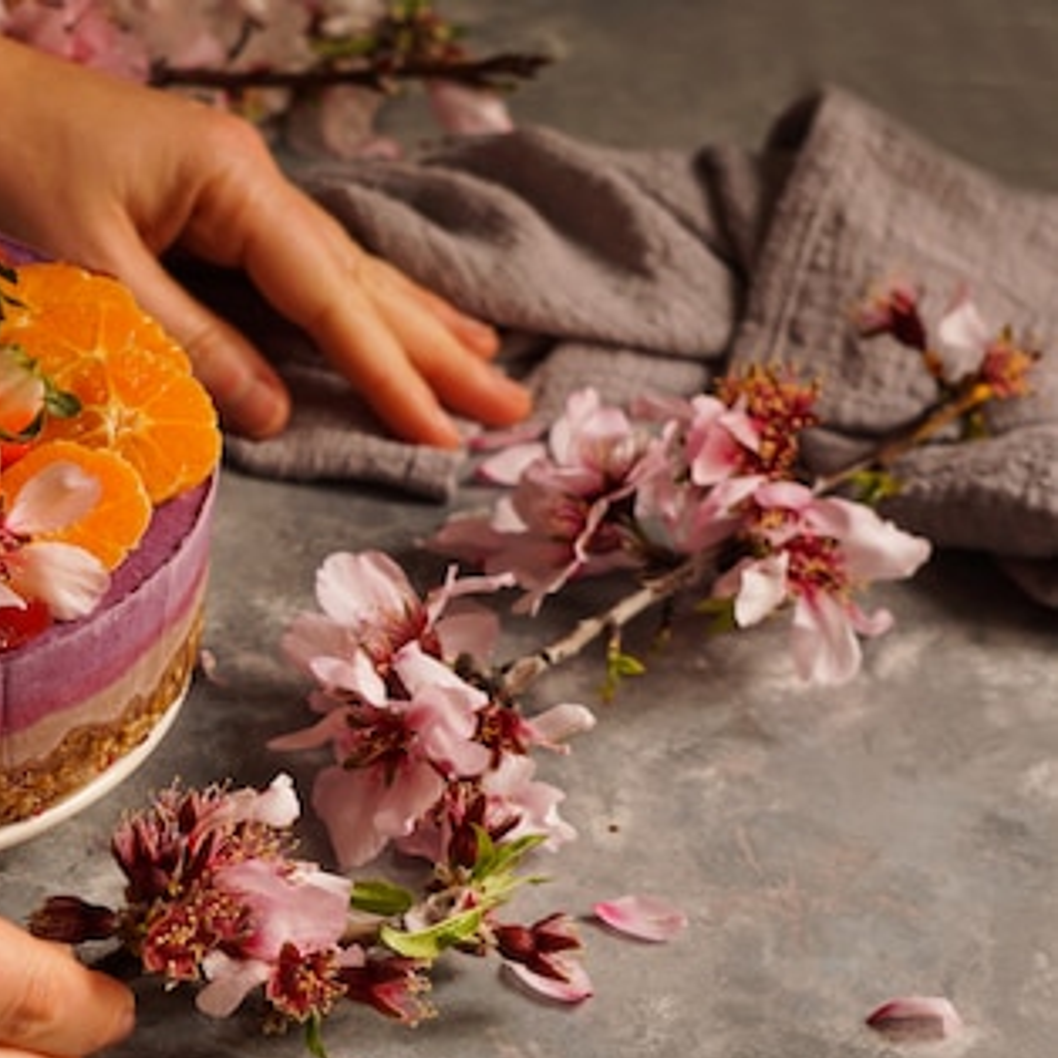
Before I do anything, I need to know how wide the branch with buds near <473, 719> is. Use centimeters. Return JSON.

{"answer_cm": 8.8}

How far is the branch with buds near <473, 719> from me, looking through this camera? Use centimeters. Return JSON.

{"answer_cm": 79.9}

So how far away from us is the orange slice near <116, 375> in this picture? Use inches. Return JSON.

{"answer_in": 32.3}

